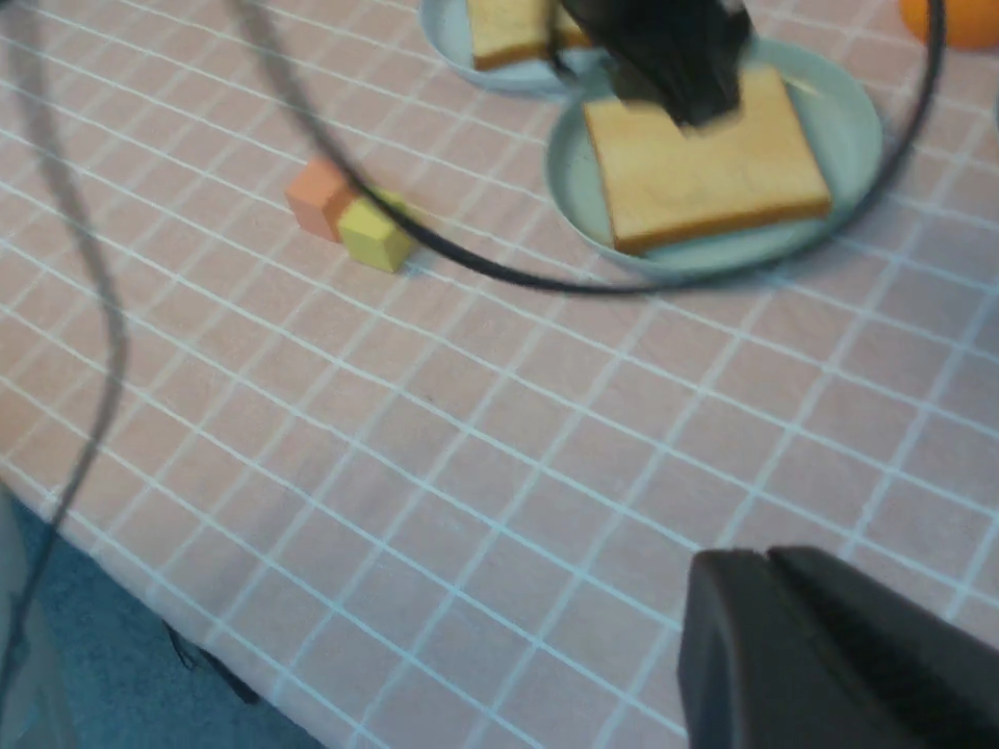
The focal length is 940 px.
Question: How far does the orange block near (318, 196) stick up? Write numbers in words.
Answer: Three centimetres

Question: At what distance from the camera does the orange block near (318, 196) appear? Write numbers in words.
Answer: Sixty centimetres

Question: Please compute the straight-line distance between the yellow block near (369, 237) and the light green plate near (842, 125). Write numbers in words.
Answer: Twenty-eight centimetres

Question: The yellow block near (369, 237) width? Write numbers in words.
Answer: Five centimetres

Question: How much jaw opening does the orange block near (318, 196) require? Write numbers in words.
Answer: Four centimetres

